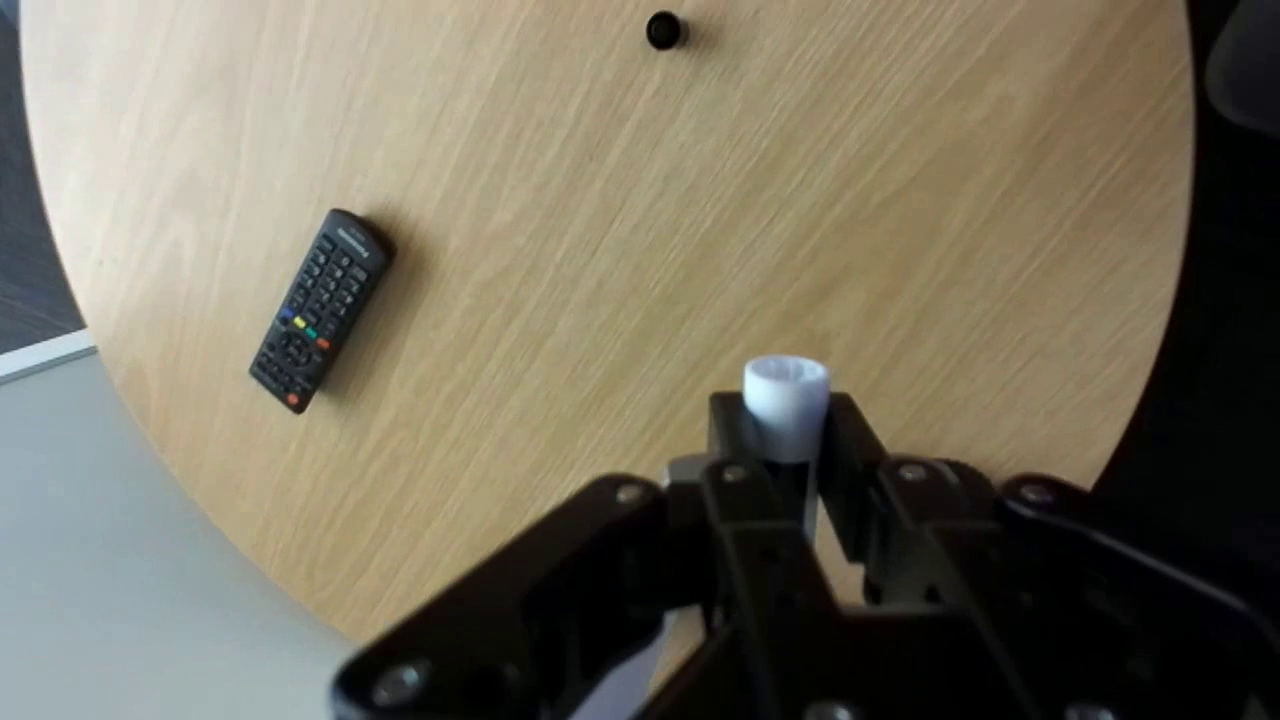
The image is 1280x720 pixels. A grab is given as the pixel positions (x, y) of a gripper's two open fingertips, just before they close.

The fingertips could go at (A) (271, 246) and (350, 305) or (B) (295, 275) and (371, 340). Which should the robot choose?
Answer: B

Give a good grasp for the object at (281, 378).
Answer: [[303, 250], [363, 366]]

